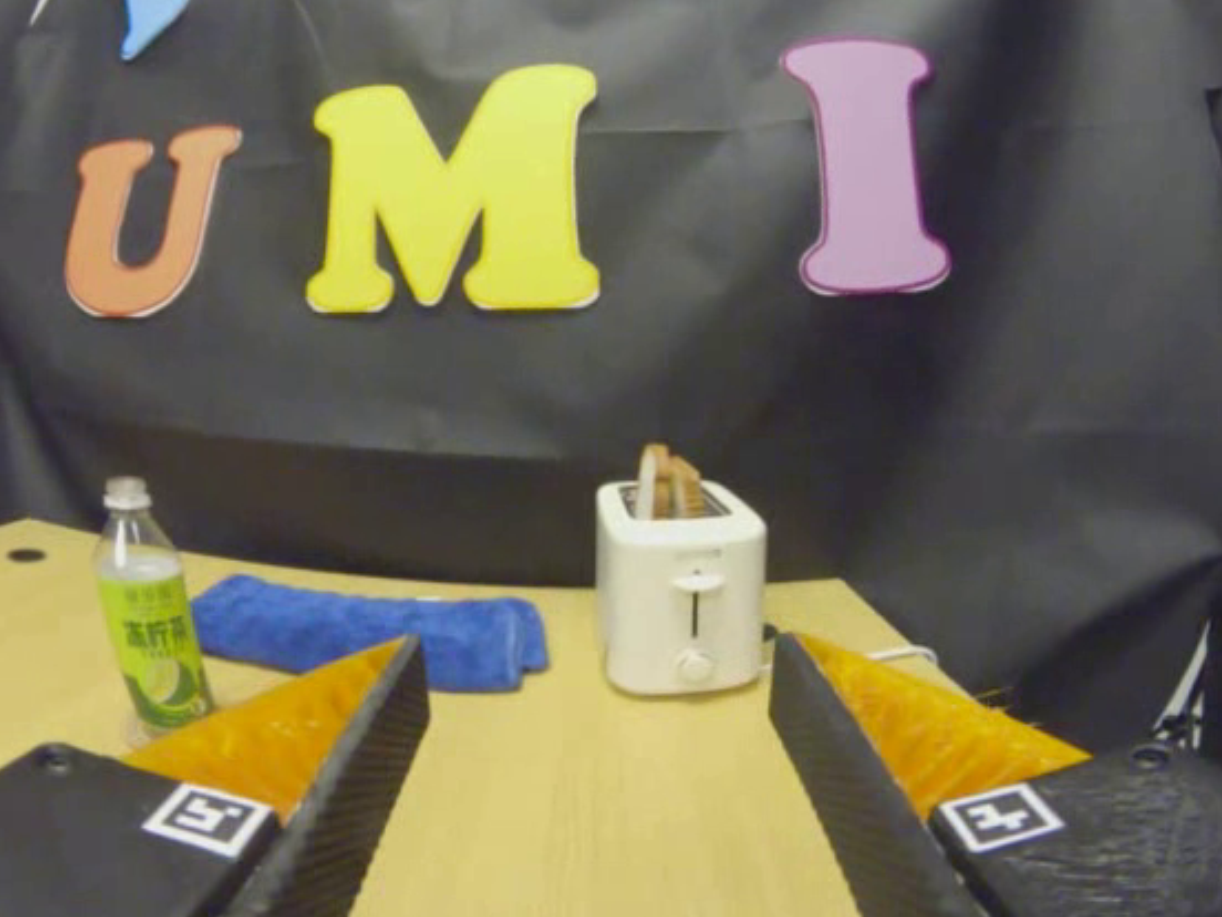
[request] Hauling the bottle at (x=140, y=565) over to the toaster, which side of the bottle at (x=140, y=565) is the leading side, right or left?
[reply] Right.
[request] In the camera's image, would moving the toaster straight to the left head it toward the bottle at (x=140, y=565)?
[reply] Yes.
